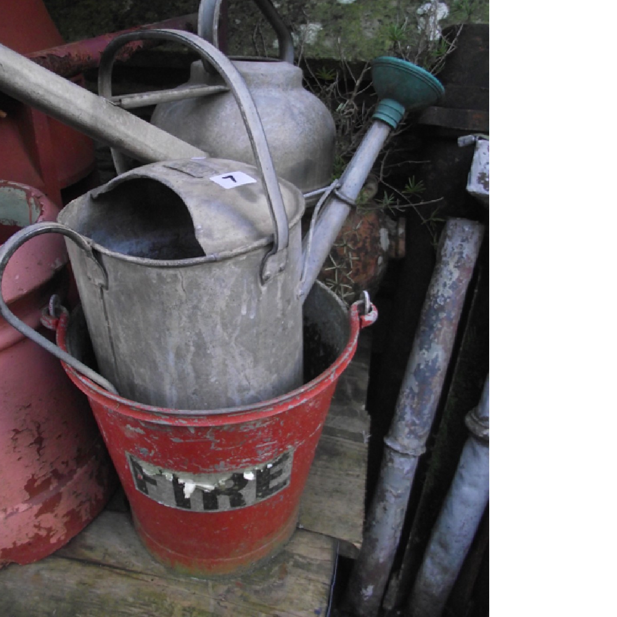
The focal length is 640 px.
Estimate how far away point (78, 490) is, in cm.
71.2
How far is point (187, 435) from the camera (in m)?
0.54
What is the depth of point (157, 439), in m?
0.55
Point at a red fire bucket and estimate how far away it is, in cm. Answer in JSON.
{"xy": [221, 451], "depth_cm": 55.5}
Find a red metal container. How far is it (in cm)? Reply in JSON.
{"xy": [31, 399], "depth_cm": 63.6}
